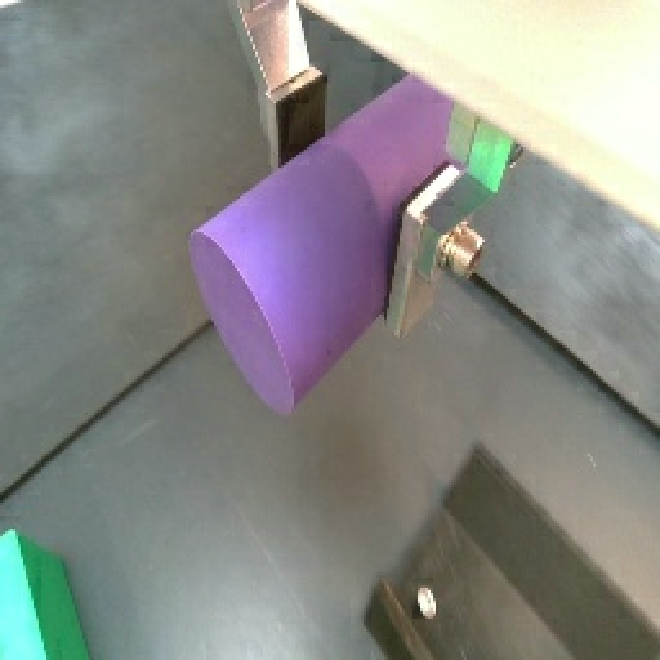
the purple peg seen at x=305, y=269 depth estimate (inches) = 4.8
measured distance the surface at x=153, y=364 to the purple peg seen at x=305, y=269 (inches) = 9.4
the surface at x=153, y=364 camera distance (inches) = 12.6
